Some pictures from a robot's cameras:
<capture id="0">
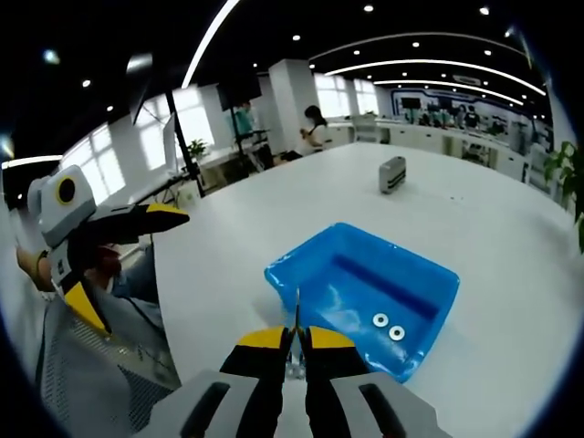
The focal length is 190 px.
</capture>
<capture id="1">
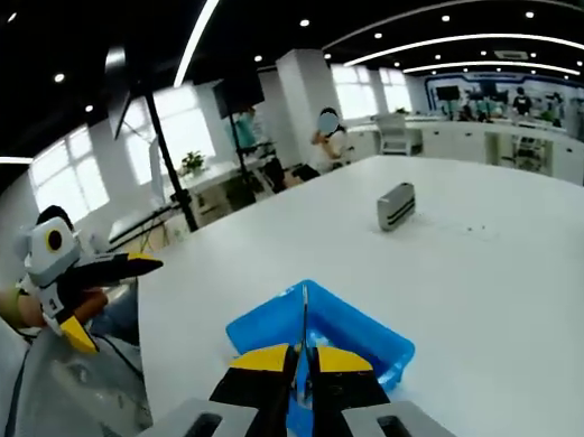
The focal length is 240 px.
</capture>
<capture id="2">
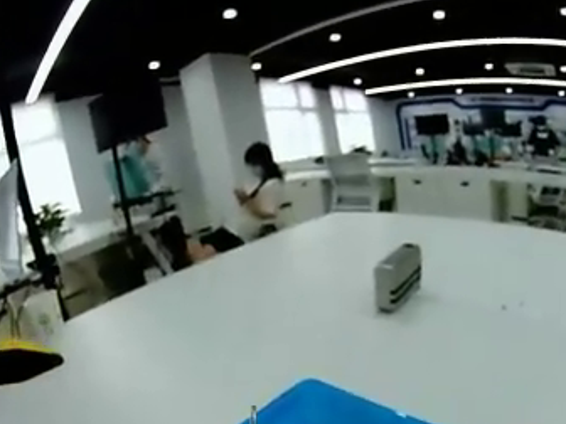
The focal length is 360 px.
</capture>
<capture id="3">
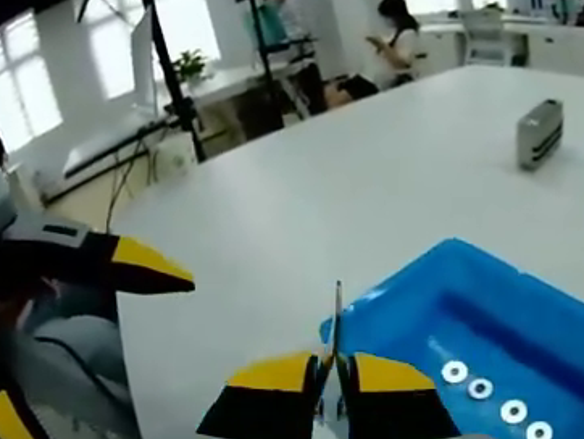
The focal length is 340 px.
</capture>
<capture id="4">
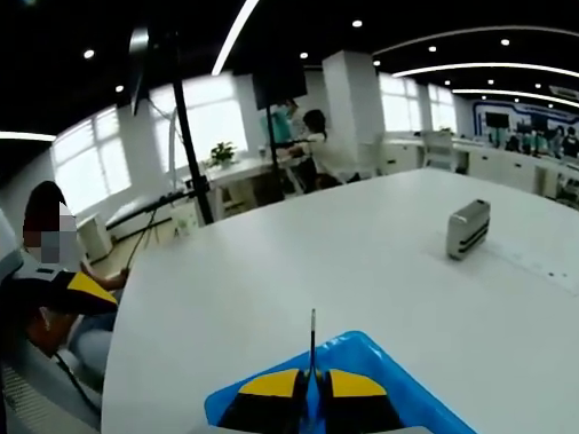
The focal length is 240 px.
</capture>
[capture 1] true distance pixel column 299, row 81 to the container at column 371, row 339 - 423.5 centimetres
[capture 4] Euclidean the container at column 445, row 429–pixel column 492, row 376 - 10.1 centimetres
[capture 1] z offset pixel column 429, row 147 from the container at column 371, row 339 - 205.2 centimetres
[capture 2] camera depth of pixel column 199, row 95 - 418.5 centimetres
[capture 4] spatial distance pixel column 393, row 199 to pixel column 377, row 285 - 38.1 centimetres
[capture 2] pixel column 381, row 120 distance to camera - 686.8 centimetres
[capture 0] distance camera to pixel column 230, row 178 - 276.6 centimetres
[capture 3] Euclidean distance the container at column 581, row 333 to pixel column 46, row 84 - 470.3 centimetres
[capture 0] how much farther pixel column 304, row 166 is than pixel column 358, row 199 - 30.9 centimetres
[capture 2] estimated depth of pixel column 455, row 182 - 241.6 centimetres
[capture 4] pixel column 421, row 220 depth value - 44.2 centimetres
